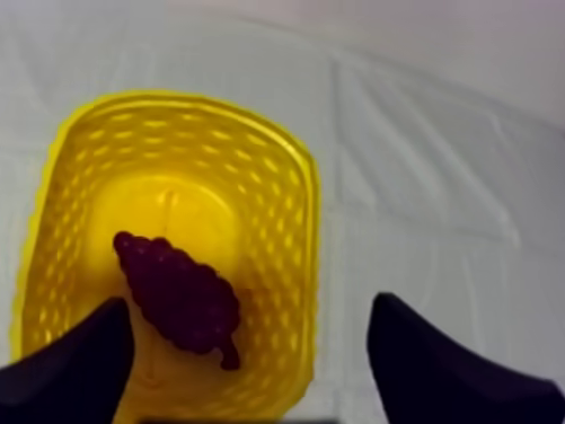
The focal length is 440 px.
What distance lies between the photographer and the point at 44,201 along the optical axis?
21.9 centimetres

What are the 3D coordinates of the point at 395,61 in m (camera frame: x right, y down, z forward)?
(0.138, -0.183, 0.499)

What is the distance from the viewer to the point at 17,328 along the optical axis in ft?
0.64

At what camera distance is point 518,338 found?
1.455ft

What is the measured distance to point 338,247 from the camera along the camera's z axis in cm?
40.0

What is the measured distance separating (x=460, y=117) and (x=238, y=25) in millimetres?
292

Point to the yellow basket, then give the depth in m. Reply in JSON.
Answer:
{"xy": [183, 105], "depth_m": 0.285}

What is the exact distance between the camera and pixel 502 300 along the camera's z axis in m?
0.45

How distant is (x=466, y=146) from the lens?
500 millimetres

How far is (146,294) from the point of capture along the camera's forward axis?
30.3cm

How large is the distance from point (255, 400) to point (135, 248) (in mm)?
141

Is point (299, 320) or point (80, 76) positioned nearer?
point (299, 320)

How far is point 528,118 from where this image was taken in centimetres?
57.0

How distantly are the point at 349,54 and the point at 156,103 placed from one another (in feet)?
0.92

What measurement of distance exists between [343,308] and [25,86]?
35.9cm

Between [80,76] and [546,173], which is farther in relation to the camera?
[546,173]

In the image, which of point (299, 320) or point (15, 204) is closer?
point (299, 320)

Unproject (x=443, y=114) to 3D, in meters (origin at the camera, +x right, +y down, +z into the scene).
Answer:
(0.197, -0.119, 0.502)
